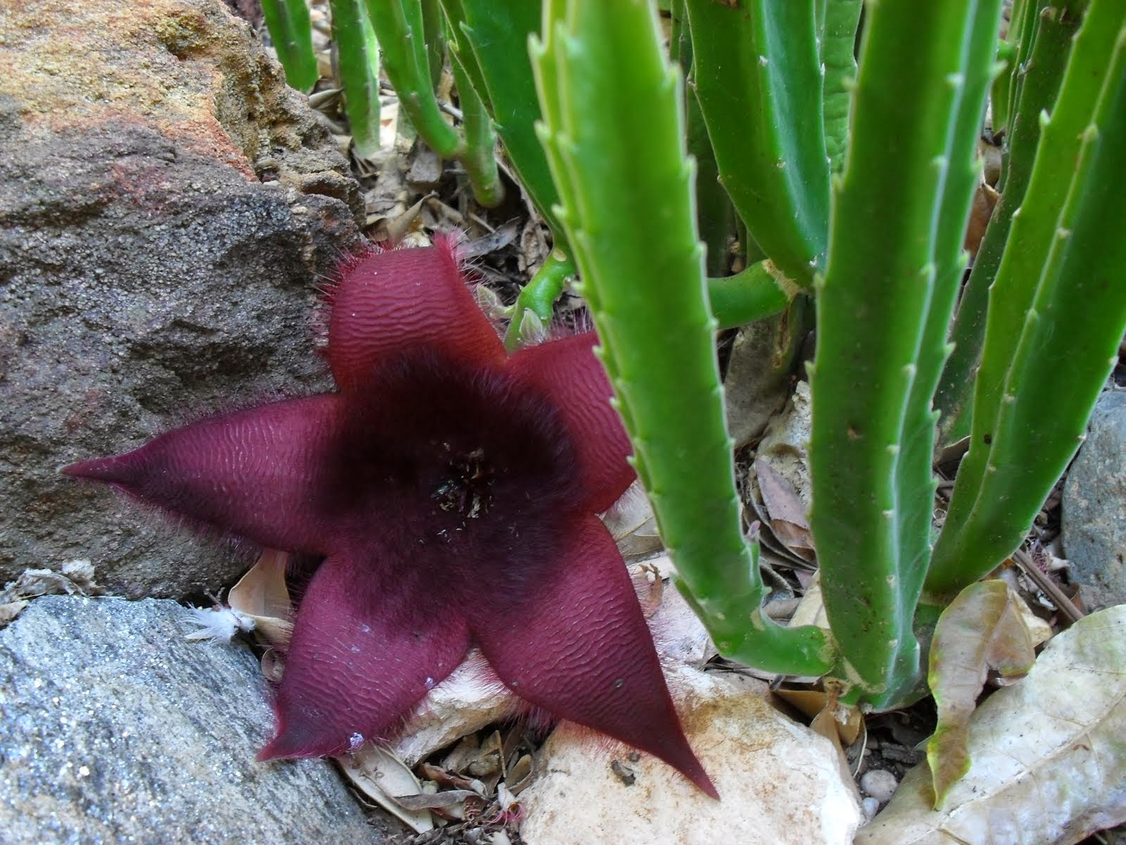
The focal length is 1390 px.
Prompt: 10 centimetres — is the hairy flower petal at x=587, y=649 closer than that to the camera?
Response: Nope.

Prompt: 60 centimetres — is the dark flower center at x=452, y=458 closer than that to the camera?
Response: Yep.

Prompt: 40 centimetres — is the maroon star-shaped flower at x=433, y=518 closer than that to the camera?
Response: Yep.

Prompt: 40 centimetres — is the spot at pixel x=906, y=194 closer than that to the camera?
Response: Yep.

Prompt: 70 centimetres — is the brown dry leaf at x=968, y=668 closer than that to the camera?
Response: Yep.

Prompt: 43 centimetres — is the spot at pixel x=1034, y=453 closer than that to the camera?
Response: Yep.

